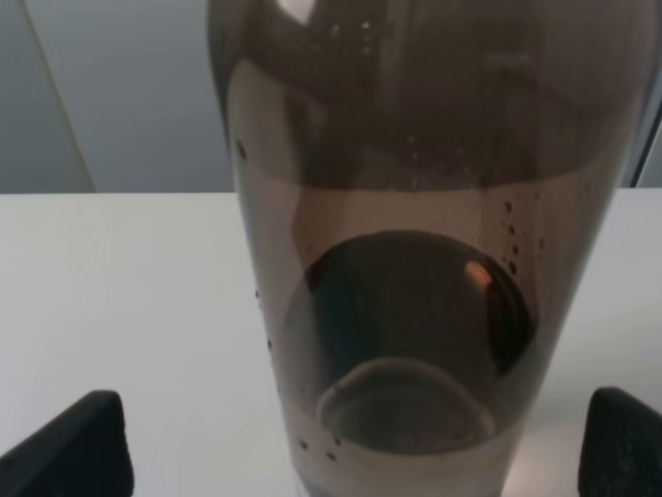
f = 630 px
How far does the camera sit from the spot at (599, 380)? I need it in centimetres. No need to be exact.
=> Depth: 26 cm.
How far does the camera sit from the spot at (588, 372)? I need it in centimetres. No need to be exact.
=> Depth: 27 cm.
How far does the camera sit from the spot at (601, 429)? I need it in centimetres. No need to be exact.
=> Depth: 11 cm.
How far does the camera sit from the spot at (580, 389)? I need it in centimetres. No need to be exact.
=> Depth: 26 cm.
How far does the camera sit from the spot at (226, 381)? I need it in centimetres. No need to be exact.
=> Depth: 27 cm.
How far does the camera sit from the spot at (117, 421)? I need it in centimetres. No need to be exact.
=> Depth: 11 cm.
